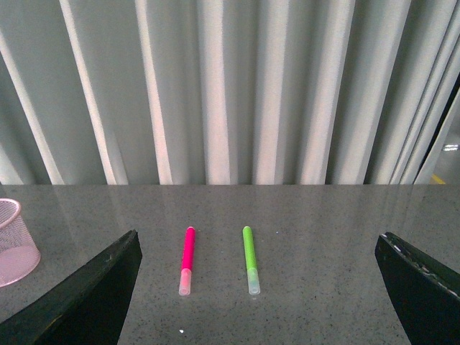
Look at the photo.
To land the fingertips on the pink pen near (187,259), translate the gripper 8 centimeters left, 26 centimeters down and 24 centimeters forward.
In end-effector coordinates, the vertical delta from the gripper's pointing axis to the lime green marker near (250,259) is 27 centimeters down.
